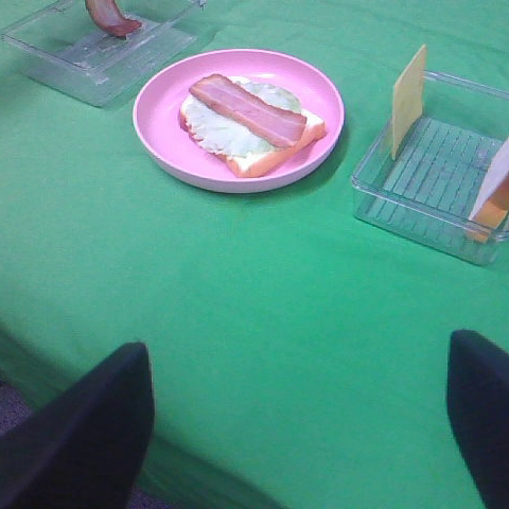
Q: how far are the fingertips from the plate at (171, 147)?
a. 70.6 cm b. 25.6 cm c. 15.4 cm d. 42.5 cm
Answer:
d
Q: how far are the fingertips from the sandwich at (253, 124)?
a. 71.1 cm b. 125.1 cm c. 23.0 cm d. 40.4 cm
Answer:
d
